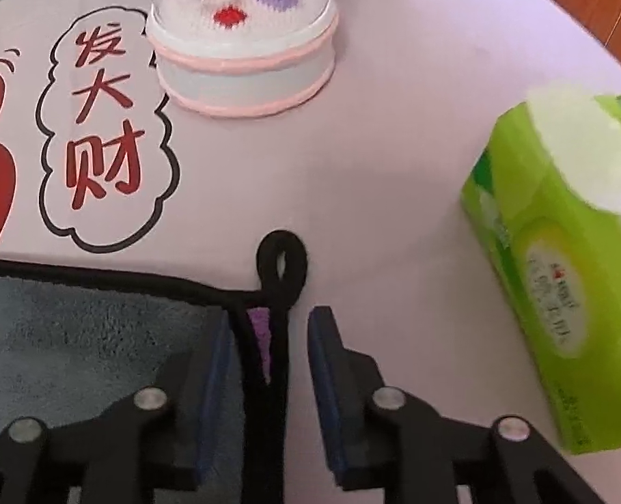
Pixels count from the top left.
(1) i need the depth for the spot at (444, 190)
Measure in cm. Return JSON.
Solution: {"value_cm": 19.6}
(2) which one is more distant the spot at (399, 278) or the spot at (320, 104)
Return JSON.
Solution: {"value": "spot at (320, 104)"}
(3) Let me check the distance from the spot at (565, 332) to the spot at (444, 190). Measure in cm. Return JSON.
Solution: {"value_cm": 9.2}
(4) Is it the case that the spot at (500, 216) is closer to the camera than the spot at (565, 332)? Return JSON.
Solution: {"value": false}
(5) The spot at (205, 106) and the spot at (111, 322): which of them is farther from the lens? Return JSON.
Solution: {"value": "spot at (205, 106)"}
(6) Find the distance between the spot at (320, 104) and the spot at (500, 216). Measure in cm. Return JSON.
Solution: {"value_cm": 11.4}
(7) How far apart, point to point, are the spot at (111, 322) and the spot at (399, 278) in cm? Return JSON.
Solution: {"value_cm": 11.8}
